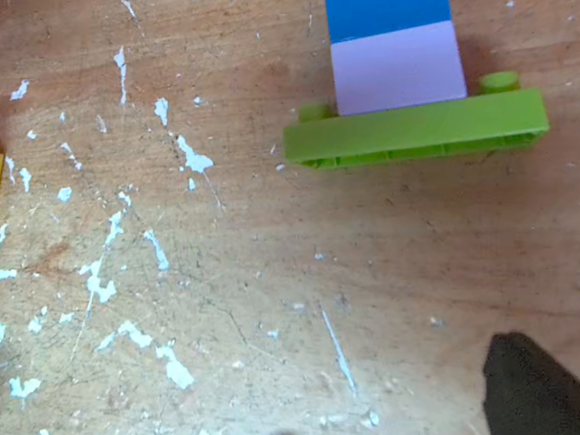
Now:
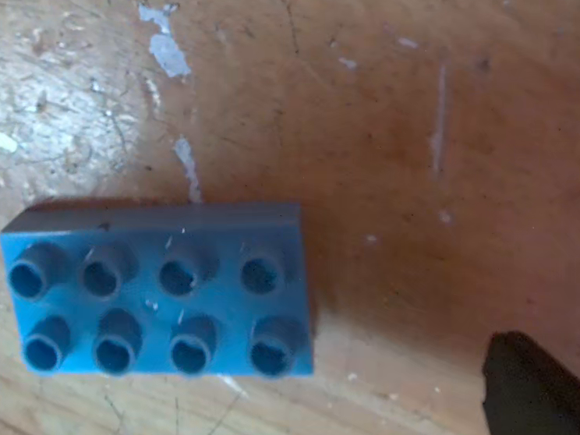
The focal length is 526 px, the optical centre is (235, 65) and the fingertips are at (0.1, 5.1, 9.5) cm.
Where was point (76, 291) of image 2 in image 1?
out of view
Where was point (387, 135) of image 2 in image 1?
[313, 373]
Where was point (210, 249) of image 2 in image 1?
out of view
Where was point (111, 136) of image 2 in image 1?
out of view
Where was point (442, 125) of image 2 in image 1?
[341, 351]
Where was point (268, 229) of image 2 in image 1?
out of view
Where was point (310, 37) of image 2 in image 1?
[248, 327]
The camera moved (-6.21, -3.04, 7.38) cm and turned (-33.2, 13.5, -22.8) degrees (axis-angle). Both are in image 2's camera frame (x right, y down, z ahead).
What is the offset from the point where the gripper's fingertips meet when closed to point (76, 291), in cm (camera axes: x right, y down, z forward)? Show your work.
Match in image 1: out of view, so can't triangulate
Depth: about 11.1 cm
Right of the camera: about -3.4 cm
Down from the camera: about 4.5 cm
Offset = (right, down, depth) - fingertips = (-3.4, 4.5, 11.1) - (0.1, 5.1, 9.5) = (-3.5, -0.6, 1.6) cm
Between the fingers? no
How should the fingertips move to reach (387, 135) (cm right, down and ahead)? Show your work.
Match in image 1: (313, 373)
Lens distortion: small
With the camera's turn undone = (313, 373) rotated by (33.2, -13.5, 22.8) degrees = (133, 28)
Shift in x = 133 - 387 = -254 px
Pixels from centre = 133 - 235 = -102 px
Depth = (focal length * move right - pixels from centre * move ahead) / shift = (526 * (-6.21) - (-102) * 7.38) / (-254) = (-3266.46 - (-752.76)) / (-254) = -2513.7 / (-254) = 9.9 cm
Right of the camera = (x - centre x) * depth / focal length = (387 - 235) * 9.9 / 526 = 2.9 cm
Down from the camera = (y - centre y) * depth / focal length = (135 - 65) * 9.9 / 526 = 1.3 cm
Offset = (right, down, depth) - fingertips = (2.9, 1.3, 9.9) - (0.1, 5.1, 9.5) = (2.8, -3.8, 0.4) cm
Between the fingers? no
